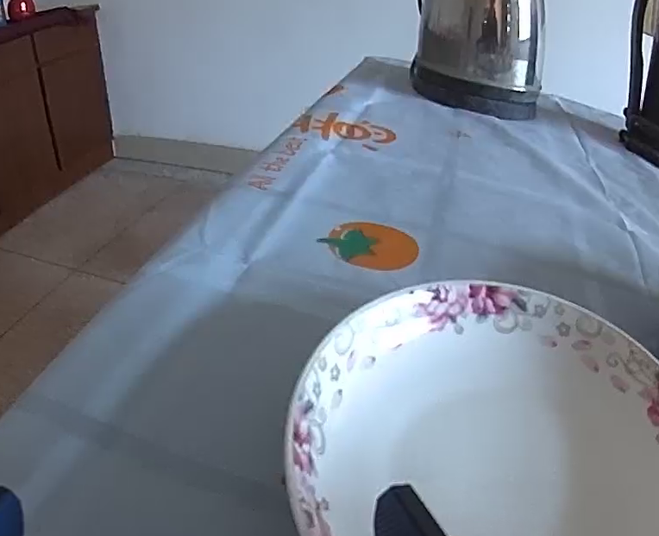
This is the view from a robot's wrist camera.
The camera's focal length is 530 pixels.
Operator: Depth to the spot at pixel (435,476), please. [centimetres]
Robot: approx. 17.6 cm
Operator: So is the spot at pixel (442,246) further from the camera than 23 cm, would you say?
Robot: yes
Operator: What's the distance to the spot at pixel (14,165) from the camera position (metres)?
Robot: approx. 1.788 m
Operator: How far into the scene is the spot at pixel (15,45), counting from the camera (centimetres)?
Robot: approx. 163.0 cm
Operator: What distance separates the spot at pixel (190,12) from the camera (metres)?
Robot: approx. 1.953 m
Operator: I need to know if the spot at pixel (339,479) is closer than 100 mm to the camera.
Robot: no
